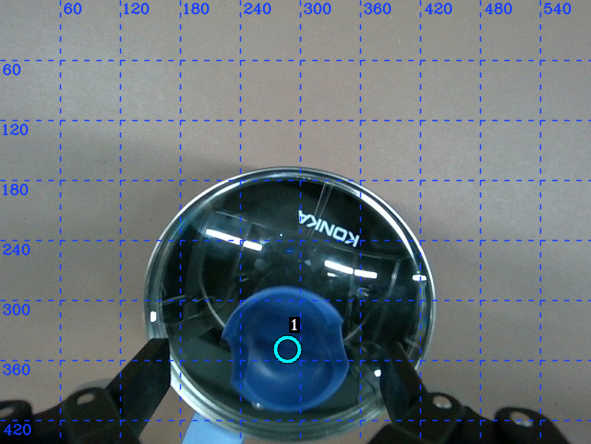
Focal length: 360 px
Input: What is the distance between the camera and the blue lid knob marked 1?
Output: ~165 millimetres
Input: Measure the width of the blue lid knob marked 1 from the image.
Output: ~51 millimetres
